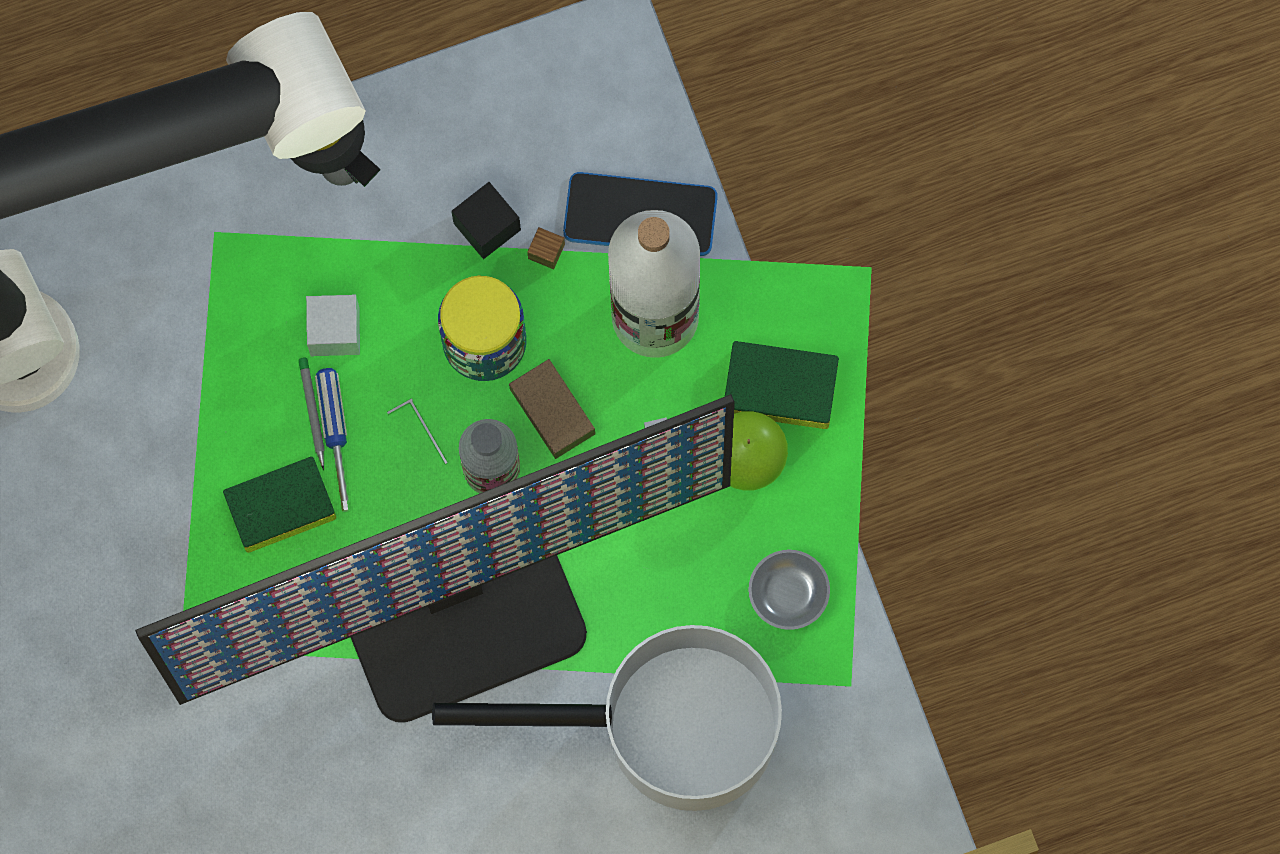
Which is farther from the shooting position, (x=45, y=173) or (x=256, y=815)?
(x=256, y=815)

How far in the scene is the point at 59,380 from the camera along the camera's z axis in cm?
458.5

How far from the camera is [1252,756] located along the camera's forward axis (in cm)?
536.2

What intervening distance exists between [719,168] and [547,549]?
3.929 ft

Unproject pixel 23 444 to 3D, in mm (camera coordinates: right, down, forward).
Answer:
(-617, 18, 4605)

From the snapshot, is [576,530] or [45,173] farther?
[576,530]

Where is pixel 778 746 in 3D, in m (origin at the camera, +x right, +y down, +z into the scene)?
(0.136, 0.314, 4.530)

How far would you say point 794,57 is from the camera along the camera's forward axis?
5.56m

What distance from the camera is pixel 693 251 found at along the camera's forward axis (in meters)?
4.39

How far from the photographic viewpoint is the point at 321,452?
4.59 meters

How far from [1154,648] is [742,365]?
3.290ft

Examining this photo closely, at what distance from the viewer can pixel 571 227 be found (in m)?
4.64

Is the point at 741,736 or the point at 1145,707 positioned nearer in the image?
the point at 741,736

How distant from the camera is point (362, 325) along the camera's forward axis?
15.189 ft

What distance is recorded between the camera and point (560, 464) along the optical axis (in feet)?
13.55

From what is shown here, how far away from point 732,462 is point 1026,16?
123.0 centimetres

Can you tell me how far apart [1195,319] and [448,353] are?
1252 millimetres
